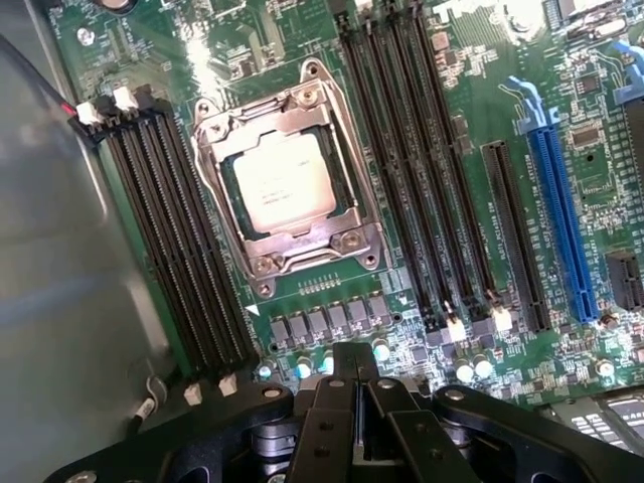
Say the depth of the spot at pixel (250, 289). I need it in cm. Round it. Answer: around 21 centimeters
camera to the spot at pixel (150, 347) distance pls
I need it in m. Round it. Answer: around 0.21 meters
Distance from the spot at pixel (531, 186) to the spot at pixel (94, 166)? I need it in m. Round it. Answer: around 0.21 meters
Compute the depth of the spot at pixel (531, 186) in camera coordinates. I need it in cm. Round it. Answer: around 18 centimeters
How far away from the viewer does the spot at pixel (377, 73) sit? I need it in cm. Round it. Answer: around 18 centimeters
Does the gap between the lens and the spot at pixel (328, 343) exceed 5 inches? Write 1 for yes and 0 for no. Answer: 1
